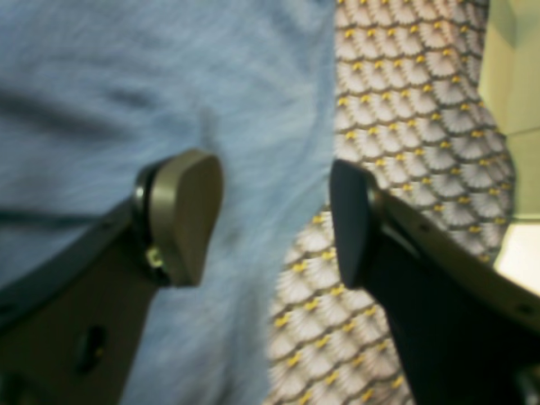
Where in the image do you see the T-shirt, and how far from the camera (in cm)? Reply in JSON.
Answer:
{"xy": [47, 112], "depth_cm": 14.9}

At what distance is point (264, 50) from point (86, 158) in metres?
0.13

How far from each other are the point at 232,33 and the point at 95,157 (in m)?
0.11

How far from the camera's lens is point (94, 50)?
0.525ft

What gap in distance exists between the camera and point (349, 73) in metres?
0.24

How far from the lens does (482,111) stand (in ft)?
0.99

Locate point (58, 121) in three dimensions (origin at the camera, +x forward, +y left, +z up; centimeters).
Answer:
(15.1, 10.5, 4.0)

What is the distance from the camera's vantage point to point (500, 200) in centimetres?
29.4

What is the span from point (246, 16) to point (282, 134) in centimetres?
7.9

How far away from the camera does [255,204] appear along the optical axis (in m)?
0.20

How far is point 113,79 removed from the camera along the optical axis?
164 mm

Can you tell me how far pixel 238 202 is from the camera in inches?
7.63

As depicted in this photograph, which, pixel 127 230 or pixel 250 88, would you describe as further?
pixel 250 88

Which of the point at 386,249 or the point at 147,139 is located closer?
the point at 386,249

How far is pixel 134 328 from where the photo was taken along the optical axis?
3.28 inches

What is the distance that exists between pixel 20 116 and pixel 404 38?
287mm

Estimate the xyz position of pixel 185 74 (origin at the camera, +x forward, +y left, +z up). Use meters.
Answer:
(0.182, 0.050, 0.076)
